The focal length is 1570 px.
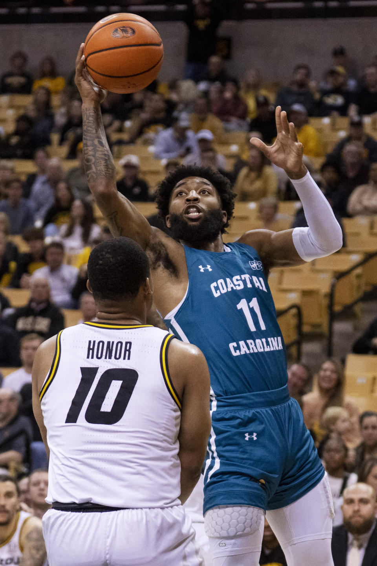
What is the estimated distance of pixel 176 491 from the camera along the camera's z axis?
5.07 metres

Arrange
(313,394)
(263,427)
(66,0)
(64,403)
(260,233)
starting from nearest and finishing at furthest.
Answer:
(64,403) → (263,427) → (260,233) → (313,394) → (66,0)

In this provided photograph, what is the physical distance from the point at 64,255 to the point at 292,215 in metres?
2.77

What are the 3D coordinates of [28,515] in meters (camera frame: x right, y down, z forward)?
(-1.11, 1.62, 10.93)

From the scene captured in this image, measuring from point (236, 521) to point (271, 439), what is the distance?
0.42m

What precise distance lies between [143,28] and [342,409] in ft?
21.1

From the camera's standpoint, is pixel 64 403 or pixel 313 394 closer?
pixel 64 403

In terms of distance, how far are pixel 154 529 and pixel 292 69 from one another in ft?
79.2

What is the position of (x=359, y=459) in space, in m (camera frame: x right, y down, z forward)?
(1.35, 1.39, 12.41)

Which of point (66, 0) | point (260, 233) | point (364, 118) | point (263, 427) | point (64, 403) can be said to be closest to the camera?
point (64, 403)

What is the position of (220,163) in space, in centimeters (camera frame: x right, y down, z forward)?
(42, -155, 2042)

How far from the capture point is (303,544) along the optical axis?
6.47 metres

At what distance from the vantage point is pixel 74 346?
5.19 meters

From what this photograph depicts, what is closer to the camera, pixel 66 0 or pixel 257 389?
pixel 257 389

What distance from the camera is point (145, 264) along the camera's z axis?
5.37 m

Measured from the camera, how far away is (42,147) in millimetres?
24578

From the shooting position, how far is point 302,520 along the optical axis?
6492 mm

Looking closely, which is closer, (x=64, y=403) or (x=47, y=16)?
(x=64, y=403)

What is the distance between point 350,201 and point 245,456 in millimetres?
13056

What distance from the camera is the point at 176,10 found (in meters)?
30.3

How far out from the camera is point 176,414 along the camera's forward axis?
507 cm

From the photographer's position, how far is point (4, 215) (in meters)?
19.1

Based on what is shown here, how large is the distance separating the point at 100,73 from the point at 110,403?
9.17 feet
